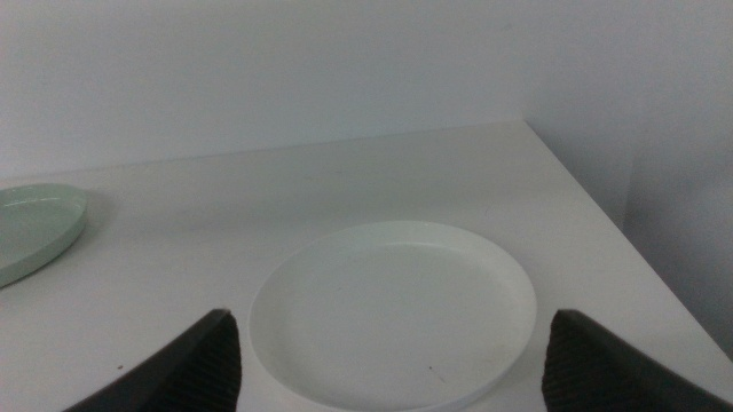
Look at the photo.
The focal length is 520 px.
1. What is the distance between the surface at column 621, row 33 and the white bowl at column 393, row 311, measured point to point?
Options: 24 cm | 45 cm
45 cm
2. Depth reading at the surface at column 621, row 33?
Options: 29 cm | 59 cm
59 cm
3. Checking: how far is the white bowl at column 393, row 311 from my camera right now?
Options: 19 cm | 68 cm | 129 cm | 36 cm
36 cm
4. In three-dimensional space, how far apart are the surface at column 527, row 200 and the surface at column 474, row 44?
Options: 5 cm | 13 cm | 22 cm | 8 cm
22 cm
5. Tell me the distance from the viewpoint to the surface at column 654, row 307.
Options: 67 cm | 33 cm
33 cm
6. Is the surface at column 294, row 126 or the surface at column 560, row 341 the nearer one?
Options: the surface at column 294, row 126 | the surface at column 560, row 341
the surface at column 560, row 341
